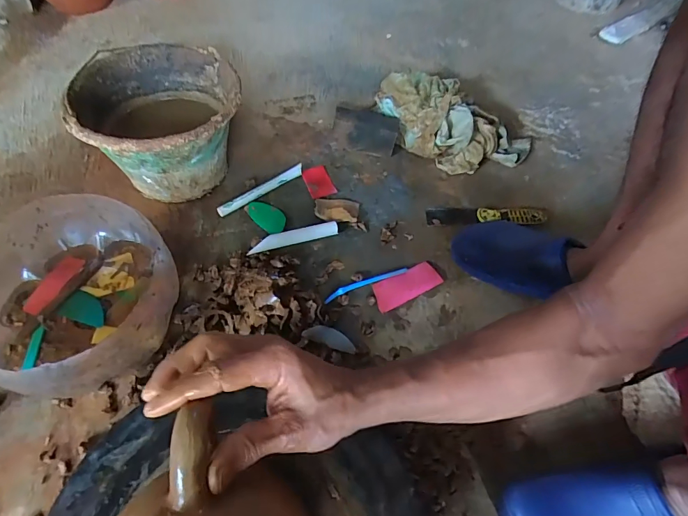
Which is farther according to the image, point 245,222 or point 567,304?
point 245,222

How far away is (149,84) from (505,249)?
0.65 meters

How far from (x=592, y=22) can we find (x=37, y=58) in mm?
1350

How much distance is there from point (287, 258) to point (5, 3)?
110.3 cm

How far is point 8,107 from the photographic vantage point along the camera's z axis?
2.556ft

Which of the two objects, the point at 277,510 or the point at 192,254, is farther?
the point at 192,254

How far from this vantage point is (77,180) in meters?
0.66

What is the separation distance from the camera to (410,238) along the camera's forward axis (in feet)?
2.12

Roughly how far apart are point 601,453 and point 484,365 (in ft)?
0.95

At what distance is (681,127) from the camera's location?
35.4cm

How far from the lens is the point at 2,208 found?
616mm

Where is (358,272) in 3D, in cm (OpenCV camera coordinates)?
(2.0, 2.3, 59.7)

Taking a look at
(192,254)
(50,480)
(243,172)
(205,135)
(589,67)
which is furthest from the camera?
(589,67)

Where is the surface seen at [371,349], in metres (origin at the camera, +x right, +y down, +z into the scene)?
(0.036, 0.124, 0.536)

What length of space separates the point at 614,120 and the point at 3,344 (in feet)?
3.64

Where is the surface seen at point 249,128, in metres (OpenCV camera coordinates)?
(-0.188, -0.256, 0.772)

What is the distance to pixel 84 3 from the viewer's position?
1017mm

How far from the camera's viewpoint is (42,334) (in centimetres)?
48.6

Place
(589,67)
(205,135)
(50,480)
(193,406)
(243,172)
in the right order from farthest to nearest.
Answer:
1. (589,67)
2. (243,172)
3. (205,135)
4. (50,480)
5. (193,406)

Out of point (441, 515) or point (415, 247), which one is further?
point (415, 247)

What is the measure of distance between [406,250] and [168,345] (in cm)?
37.7

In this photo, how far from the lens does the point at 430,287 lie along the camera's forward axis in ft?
1.95

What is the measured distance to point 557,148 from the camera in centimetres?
77.9
